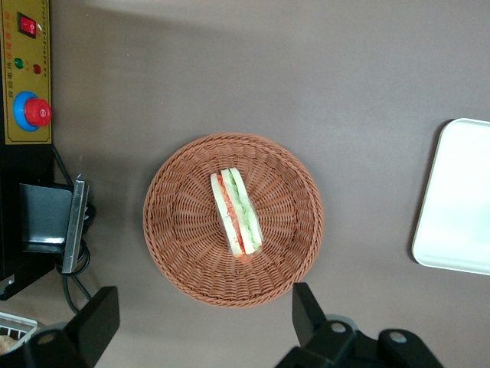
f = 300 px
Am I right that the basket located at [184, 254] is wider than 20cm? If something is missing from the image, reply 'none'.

yes

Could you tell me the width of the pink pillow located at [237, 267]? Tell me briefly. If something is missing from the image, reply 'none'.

none

